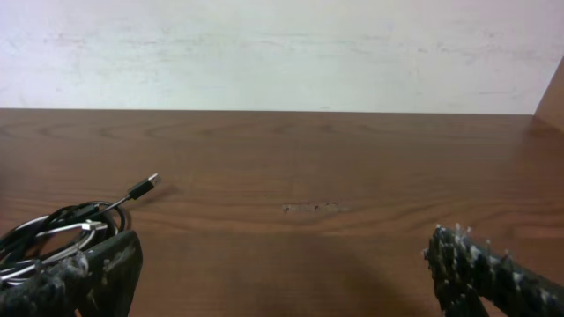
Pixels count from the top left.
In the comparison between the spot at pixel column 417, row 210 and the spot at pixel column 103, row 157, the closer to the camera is the spot at pixel column 417, row 210.
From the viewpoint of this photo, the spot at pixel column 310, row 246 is thirty-one centimetres away.
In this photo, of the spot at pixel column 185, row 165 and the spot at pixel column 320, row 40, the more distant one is the spot at pixel column 320, row 40.
